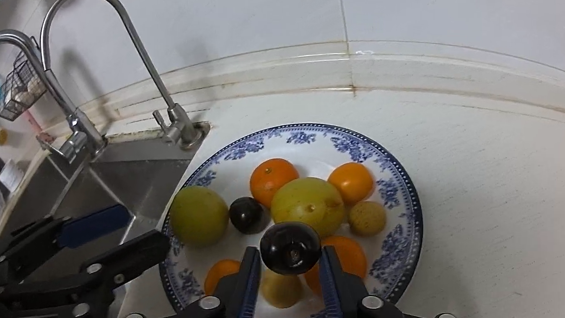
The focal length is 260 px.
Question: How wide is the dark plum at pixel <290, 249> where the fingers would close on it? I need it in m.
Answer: 0.027 m

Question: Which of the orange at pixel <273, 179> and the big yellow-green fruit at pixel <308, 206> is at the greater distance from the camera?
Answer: the orange

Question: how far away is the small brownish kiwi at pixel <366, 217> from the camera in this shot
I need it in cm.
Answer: 17.1 cm

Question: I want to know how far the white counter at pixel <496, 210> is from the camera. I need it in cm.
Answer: 16.7 cm

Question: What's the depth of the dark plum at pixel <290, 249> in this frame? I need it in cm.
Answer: 10.9 cm

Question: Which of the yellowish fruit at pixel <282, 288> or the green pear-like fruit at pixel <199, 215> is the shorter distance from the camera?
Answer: the yellowish fruit

